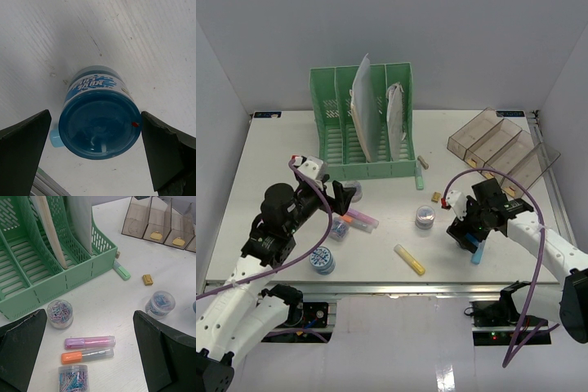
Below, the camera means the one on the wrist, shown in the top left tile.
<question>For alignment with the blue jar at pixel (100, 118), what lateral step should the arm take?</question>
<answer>0.5 cm to the right</answer>
